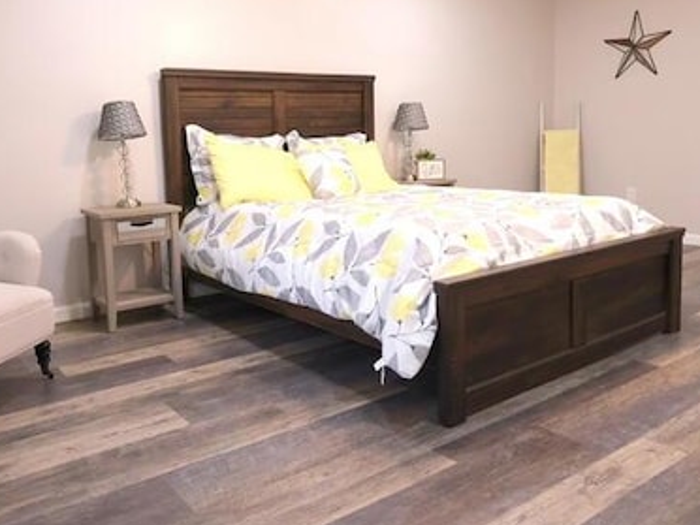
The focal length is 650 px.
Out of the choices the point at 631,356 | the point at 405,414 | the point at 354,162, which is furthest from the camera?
the point at 354,162

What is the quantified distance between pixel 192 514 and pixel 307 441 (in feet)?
1.77

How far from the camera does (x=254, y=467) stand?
2124 millimetres

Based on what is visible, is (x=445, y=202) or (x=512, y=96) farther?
(x=512, y=96)

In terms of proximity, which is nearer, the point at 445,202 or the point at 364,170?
the point at 445,202

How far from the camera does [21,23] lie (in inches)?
131

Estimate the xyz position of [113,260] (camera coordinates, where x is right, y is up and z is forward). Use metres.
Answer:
(-1.34, 0.01, 3.60)

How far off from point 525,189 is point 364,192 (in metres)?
2.76

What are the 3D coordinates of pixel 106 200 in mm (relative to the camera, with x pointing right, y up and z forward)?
(-1462, 374, 3767)

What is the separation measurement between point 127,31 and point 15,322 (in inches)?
79.6

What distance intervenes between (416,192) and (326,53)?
55.7 inches

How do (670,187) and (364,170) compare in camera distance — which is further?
(670,187)

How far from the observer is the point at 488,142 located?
5.87 metres

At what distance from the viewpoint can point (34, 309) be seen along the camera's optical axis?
259 cm

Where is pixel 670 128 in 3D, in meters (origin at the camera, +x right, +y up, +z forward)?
(2.72, 1.15, 5.62)

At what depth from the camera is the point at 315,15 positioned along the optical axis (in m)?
4.50

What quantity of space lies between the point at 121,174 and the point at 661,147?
4519 millimetres

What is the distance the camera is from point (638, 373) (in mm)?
2905

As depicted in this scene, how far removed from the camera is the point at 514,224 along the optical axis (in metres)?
2.75

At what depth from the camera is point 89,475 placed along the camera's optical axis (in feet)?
6.77

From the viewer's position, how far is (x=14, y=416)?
2468 millimetres

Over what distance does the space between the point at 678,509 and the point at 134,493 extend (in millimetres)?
1560

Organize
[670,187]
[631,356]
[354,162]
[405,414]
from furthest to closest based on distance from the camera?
1. [670,187]
2. [354,162]
3. [631,356]
4. [405,414]
